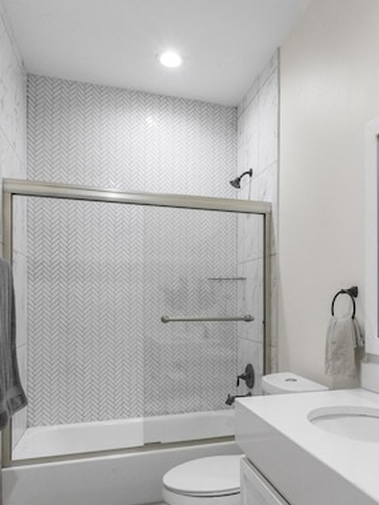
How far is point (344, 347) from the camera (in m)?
1.584
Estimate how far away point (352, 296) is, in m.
1.656
